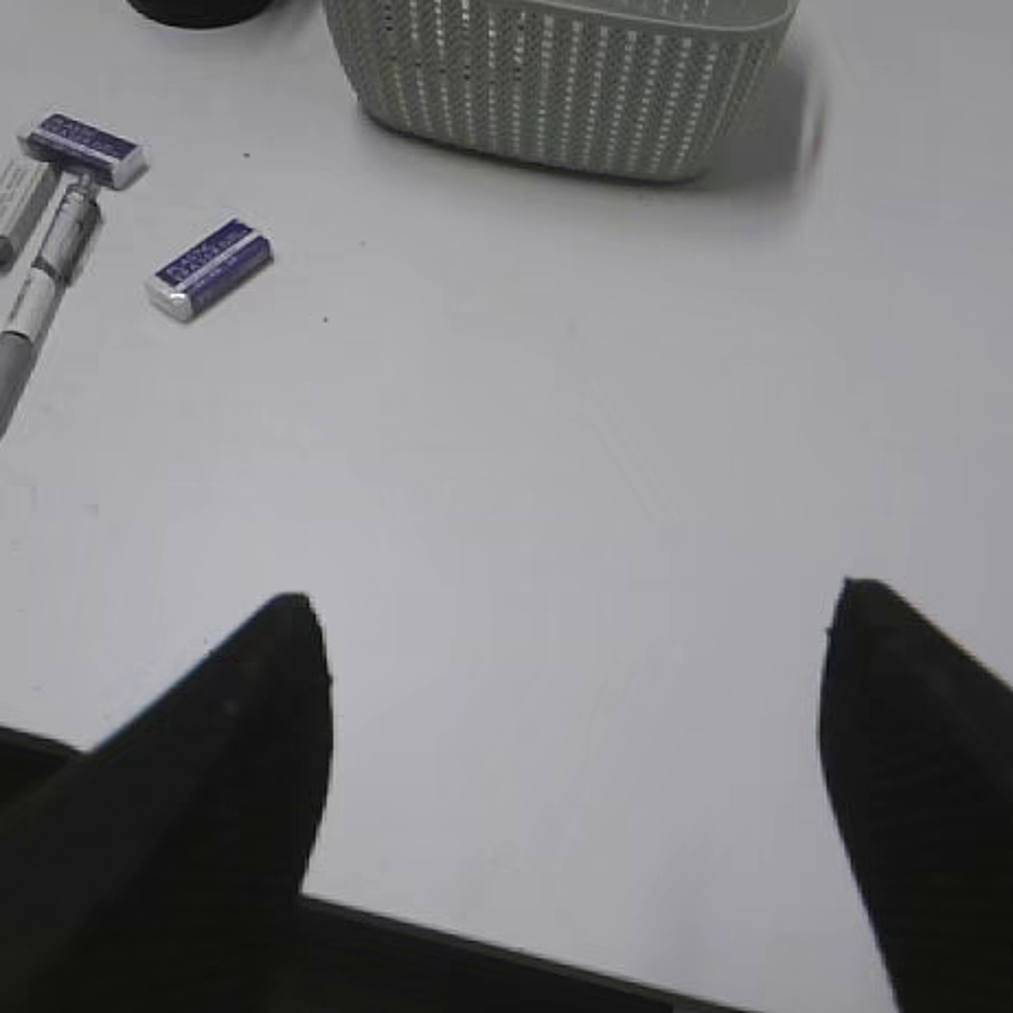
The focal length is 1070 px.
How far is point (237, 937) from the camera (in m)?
0.092
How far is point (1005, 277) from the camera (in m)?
0.489
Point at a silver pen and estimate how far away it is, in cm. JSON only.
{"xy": [27, 340], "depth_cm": 40.7}
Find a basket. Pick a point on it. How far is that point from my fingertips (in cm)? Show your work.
Where the fingertips would meet: at (583, 671), depth ~ 12.1 cm
Basket: at (571, 60), depth ~ 43.8 cm
Ahead = object depth - fingertip depth = 43.8 - 12.1 = 31.7 cm
Right of the fingertips ~ -0.8 cm
Down from the fingertips ~ -18.1 cm
Distance = sqrt(ahead**2 + right**2 + down**2) = sqrt(31.7**2 + (-0.8)**2 + (-18.1)**2) = 36.5 cm
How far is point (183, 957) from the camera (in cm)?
7.9
